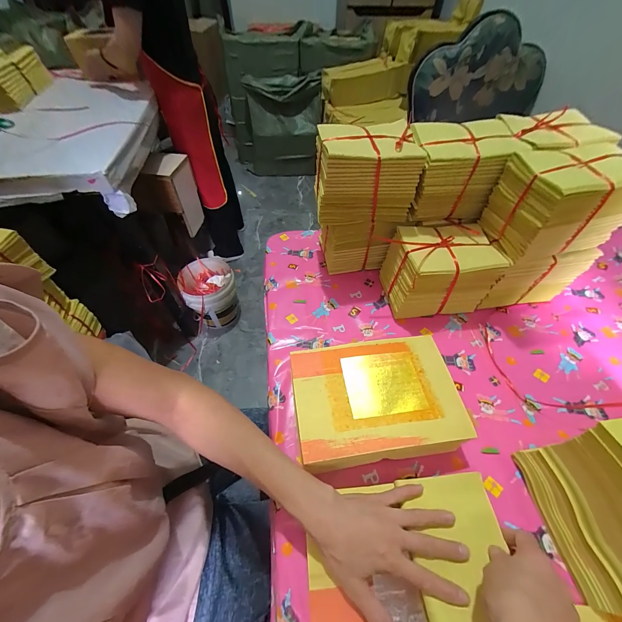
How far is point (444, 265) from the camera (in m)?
0.472
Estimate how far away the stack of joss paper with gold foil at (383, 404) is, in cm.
41.4
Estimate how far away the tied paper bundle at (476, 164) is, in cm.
50.5
